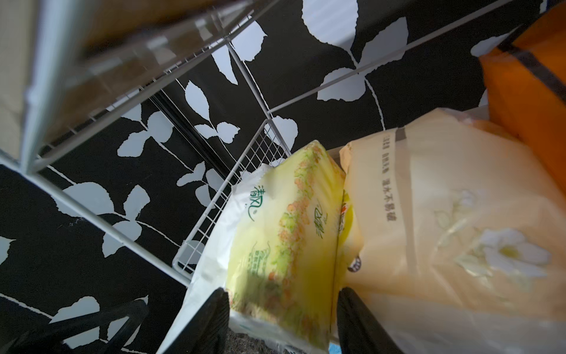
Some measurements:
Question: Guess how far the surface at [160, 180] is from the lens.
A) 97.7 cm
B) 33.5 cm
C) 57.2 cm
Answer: C)

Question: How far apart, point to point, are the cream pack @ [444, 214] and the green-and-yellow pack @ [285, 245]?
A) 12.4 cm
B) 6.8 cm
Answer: B)

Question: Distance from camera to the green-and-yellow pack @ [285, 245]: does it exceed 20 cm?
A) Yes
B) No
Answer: B)

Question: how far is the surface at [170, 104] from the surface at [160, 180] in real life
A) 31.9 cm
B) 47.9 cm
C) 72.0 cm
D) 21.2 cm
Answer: D)

